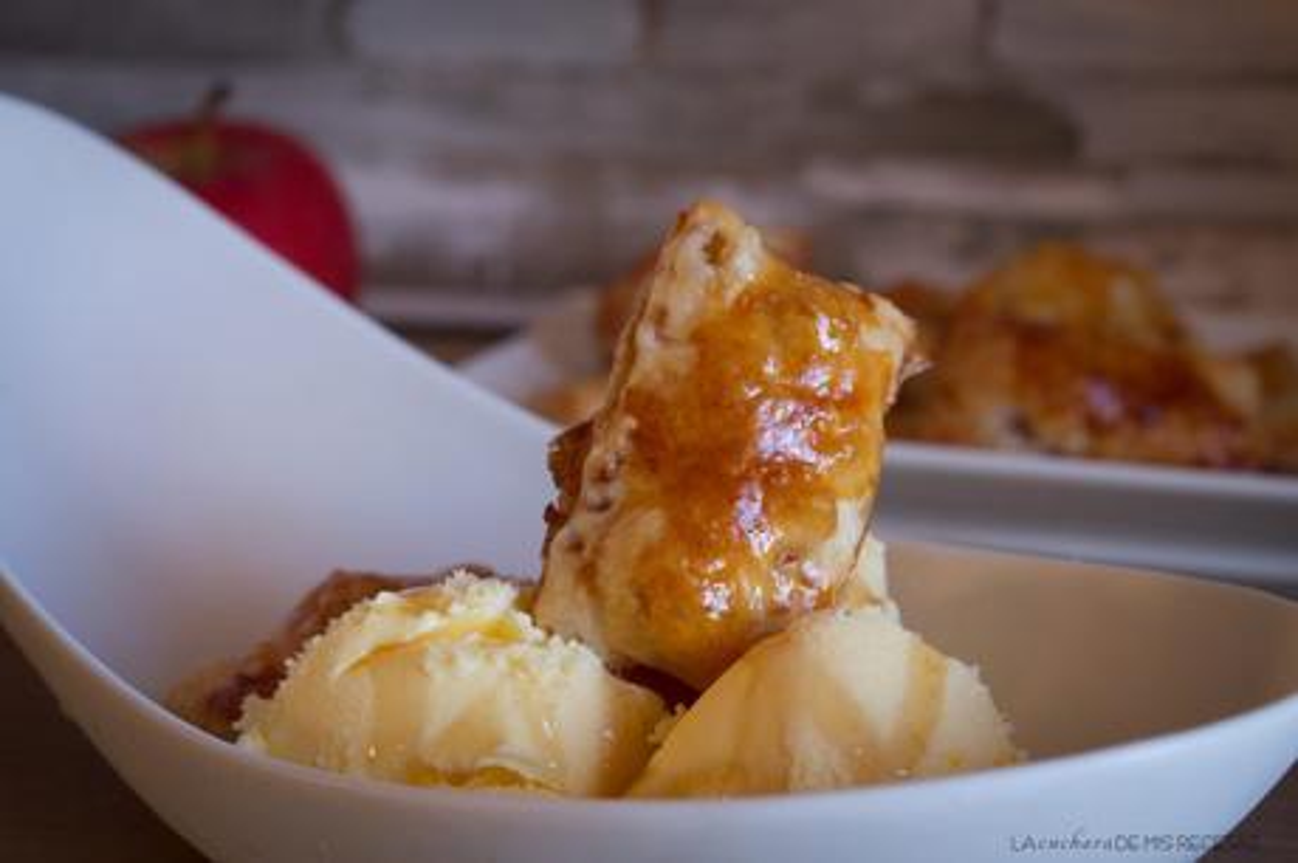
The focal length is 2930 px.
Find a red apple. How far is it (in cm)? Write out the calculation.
Pixel: (258, 187)
Opposite edges: (162, 122), (354, 255)
Size in pixels = sqrt((354 - 162)**2 + (255 - 122)**2) = 234 px
Real size ~ 6.7 cm
Depth = focal length * real size / size in pixels = 2930 * 6.7 / 234 = 83.9 cm
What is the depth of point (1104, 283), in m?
0.743
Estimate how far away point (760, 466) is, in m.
0.462
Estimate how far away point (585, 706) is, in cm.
45.4
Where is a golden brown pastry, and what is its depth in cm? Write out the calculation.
Pixel: (723, 458)
Opposite edges: (633, 661), (797, 272)
Size in pixels = sqrt((797 - 633)**2 + (661 - 272)**2) = 422 px
Real size ~ 6.7 cm
Depth = focal length * real size / size in pixels = 2930 * 6.7 / 422 = 46.5 cm
